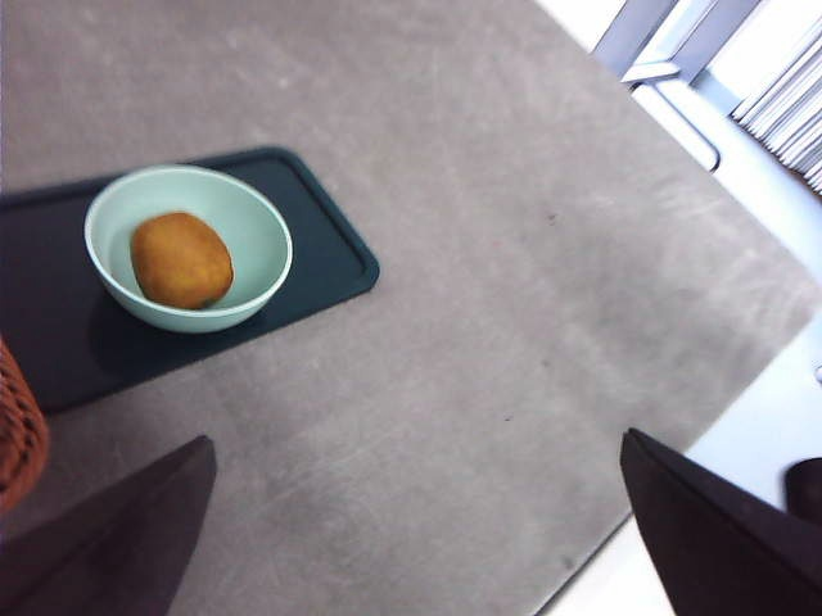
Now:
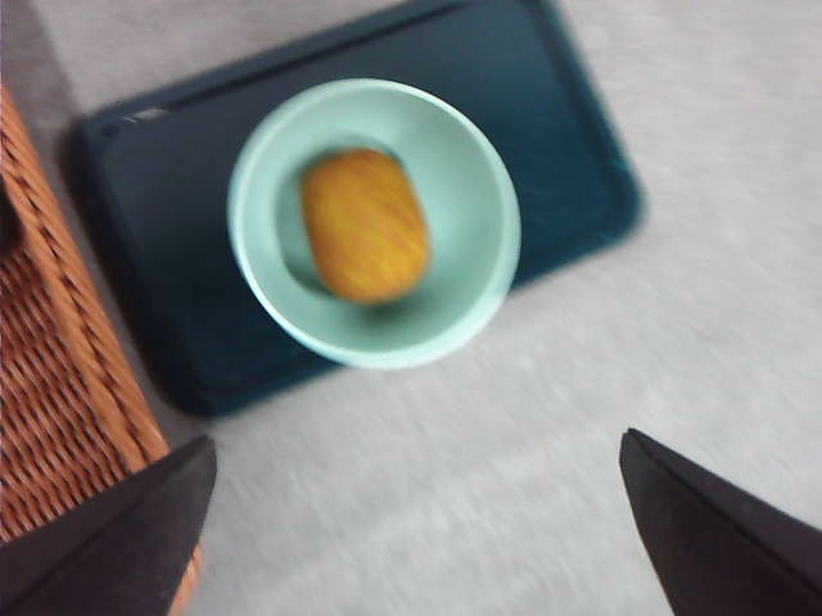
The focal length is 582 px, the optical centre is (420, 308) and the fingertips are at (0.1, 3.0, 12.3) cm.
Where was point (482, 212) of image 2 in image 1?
[271, 250]
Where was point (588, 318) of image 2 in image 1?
[354, 334]
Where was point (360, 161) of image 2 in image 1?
[178, 214]
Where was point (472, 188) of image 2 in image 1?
[263, 237]
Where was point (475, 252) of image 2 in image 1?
[268, 271]
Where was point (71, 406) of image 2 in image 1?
out of view
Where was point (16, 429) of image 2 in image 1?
out of view
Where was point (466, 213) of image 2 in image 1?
[261, 254]
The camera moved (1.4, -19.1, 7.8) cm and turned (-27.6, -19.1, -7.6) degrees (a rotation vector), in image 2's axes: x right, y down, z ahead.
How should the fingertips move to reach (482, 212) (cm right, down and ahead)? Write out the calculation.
Same point in image 1: (271, 250)
Lens distortion: small
Corrected for the turn = (271, 250) rotated by (27.6, 19.1, 7.6) degrees = (494, -79)
Parallax in y = -79 - 212 = -291 px
Pixels from centre = -79 - 308 = -387 px
Depth = (focal length * move down - pixels from centre * move ahead) / parallax = (582 * (-19.1) - (-387) * 7.8) / (-291) = (-11116.2 - (-3018.6)) / (-291) = -8097.6 / (-291) = 27.8 cm
Right of the camera = (x - centre x) * depth / focal length = (482 - 420) * 27.8 / 582 = 3.0 cm
Down from the camera = (y - centre y) * depth / focal length = (212 - 308) * 27.8 / 582 = -4.6 cm
From the fingertips = (right, down, depth) - fingertips = (3.0, -4.6, 27.8) - (0.1, 3.0, 12.3) = (2.9, -7.6, 15.5) cm
Is that point where the fingertips would close? no
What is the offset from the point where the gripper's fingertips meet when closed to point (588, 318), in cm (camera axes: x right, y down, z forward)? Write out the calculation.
Same point in image 1: (354, 334)
Lens distortion: small
Corrected for the turn = (354, 334) rotated by (27.6, 19.1, 7.6) degrees = (575, 35)
Parallax in y = 35 - 318 = -283 px
Pixels from centre = 35 - 308 = -273 px
Depth = (focal length * move down - pixels from centre * move ahead) / parallax = (582 * (-19.1) - (-273) * 7.8) / (-283) = (-11116.2 - (-2129.4)) / (-283) = -8986.8 / (-283) = 31.8 cm
Right of the camera = (x - centre x) * depth / focal length = (588 - 420) * 31.8 / 582 = 9.2 cm
Down from the camera = (y - centre y) * depth / focal length = (318 - 308) * 31.8 / 582 = 0.5 cm
From the fingertips = (right, down, depth) - fingertips = (9.2, 0.5, 31.8) - (0.1, 3.0, 12.3) = (9.1, -2.5, 19.5) cm
Is that point where the fingertips would close? no
